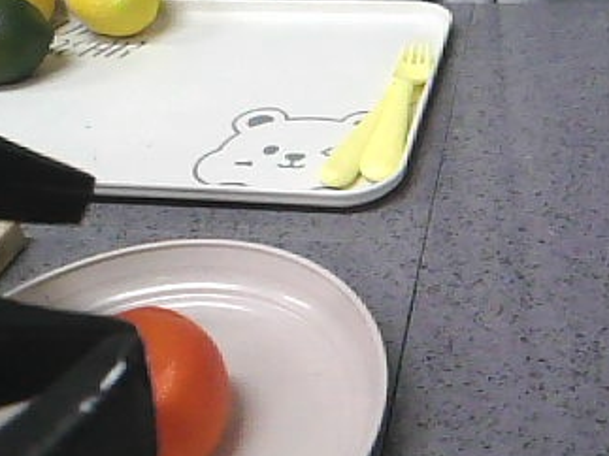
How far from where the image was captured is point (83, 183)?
1.146ft

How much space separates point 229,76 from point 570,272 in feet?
1.00

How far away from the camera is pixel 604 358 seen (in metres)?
0.39

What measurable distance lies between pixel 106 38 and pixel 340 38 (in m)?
0.18

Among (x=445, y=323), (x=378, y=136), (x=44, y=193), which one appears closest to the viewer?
(x=44, y=193)

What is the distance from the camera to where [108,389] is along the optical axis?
0.10 m

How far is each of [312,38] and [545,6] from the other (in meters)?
0.18

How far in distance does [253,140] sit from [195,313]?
160 millimetres

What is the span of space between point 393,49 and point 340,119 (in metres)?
0.11

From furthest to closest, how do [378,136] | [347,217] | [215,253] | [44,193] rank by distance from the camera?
[378,136] > [347,217] > [215,253] > [44,193]

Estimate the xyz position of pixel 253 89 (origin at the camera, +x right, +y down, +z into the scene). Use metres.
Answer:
(-0.034, -0.093, 0.627)

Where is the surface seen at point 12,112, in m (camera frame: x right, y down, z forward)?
(-0.193, -0.078, 0.640)

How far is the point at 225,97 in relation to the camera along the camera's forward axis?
0.62 meters

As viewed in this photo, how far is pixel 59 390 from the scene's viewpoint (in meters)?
0.10

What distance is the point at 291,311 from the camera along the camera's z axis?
42.8 cm

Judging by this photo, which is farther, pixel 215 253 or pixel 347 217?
pixel 347 217

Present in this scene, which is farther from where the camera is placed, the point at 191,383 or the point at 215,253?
the point at 215,253

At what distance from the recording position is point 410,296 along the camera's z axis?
441 millimetres

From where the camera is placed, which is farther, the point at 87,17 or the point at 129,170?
the point at 87,17

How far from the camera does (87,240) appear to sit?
1.686ft

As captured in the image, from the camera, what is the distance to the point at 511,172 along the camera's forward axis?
20.28 inches

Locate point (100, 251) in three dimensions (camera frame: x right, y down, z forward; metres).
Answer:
(-0.105, 0.011, 0.504)
